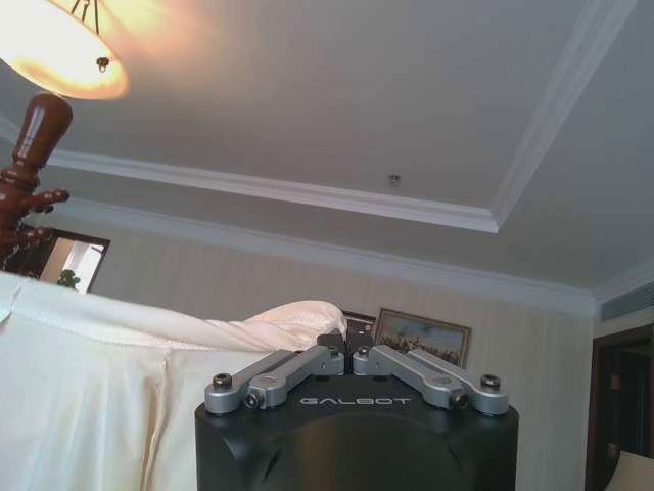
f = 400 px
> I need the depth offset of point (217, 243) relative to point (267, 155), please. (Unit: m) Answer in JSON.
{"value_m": 1.52}
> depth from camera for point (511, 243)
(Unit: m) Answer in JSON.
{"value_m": 2.90}
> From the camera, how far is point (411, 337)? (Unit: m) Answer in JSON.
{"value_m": 3.59}
